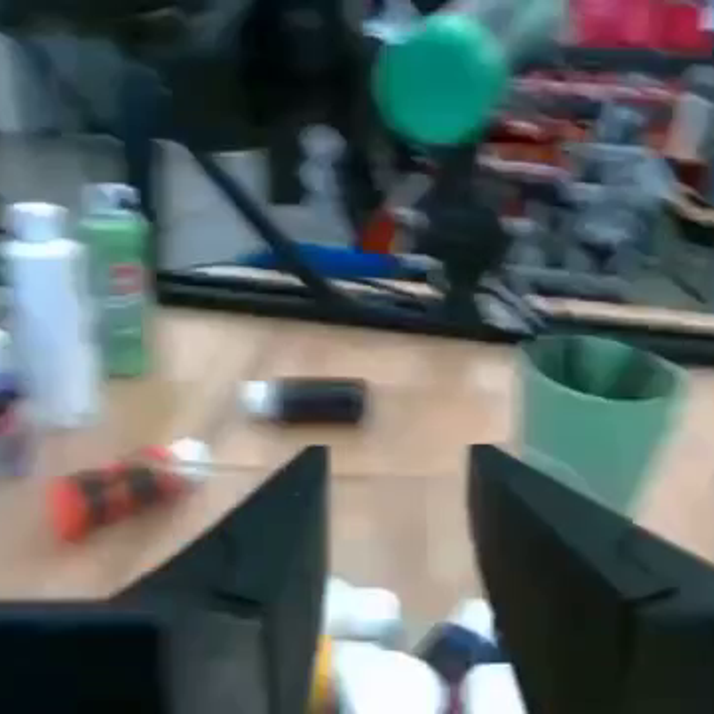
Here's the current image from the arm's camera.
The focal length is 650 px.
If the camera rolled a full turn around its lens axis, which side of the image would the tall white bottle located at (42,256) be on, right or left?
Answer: left
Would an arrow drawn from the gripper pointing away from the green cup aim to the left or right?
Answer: left
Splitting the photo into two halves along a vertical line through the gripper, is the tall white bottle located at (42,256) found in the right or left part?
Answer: left
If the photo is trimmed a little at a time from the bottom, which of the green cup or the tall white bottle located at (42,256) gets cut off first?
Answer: the green cup
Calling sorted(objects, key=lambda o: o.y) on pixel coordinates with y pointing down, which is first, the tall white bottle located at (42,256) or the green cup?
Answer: the tall white bottle
